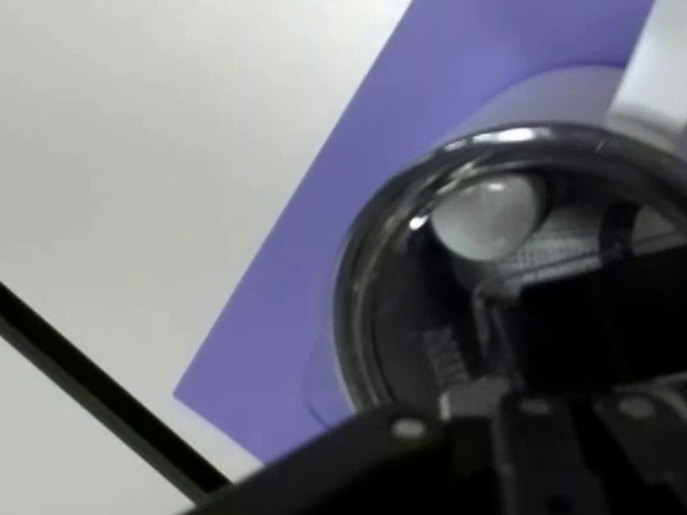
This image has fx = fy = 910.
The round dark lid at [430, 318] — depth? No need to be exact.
0.18 m
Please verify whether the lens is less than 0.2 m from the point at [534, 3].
no
